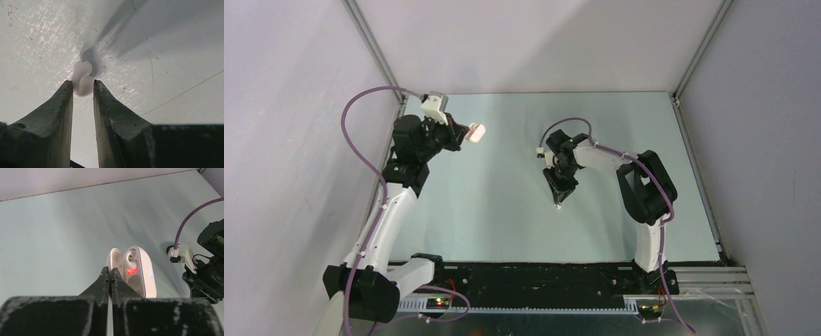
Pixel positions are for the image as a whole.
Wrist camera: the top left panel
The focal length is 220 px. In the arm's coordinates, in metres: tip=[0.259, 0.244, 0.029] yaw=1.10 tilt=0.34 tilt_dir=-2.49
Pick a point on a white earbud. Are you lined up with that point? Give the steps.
White earbud: at (83, 74)
Going straight down, the gripper lands at: (90, 67)
Error right in the image ≈ -0.004 m
Error up in the image ≈ -0.009 m
Image right, in the arm's axes = (cos(yaw), sin(yaw)) = (cos(1.10), sin(1.10)) = (0.454, 0.891)
Image up, in the arm's axes = (-sin(yaw), cos(yaw)) = (-0.891, 0.454)
Move = error right × image right + error up × image up = -0.004 × (0.454, 0.891) + (-0.009) × (-0.891, 0.454) = (0.006, -0.008) m
Goal = tip + move = (0.259, 0.244) + (0.006, -0.008) = (0.265, 0.236) m
Distance to move = √(0.006² + (-0.008)²) = 0.010 m
Lined up (within 0.02 m)? 0.010 < 0.02, so yes
